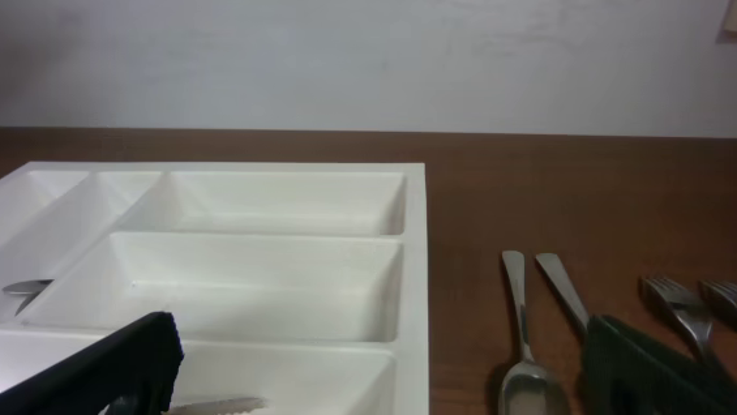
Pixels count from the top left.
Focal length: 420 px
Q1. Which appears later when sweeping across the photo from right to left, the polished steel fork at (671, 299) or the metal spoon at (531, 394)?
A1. the metal spoon

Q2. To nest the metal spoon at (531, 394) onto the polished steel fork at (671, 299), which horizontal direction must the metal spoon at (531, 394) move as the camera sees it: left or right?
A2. right

